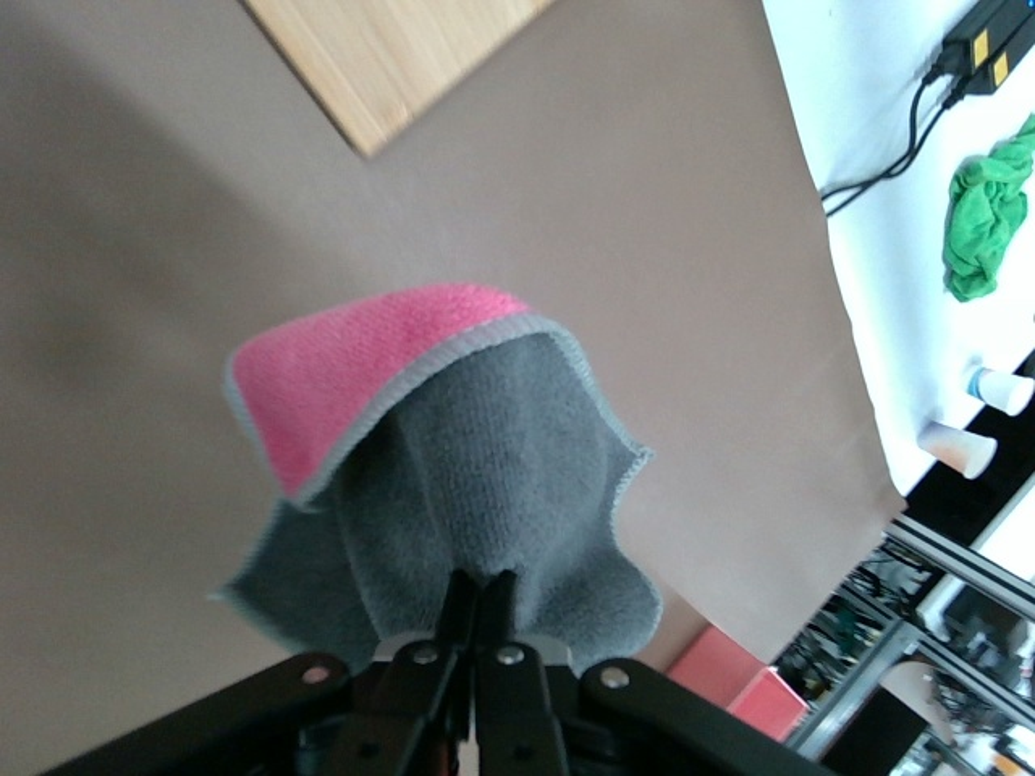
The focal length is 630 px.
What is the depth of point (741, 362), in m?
0.700
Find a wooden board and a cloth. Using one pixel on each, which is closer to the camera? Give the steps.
Wooden board: pixel (375, 60), depth ~ 38.2 cm
Cloth: pixel (437, 432), depth ~ 14.7 cm
Comparison: 14.7 < 38.2
Answer: cloth
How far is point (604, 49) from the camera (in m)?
0.465
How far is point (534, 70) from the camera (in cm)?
44.4
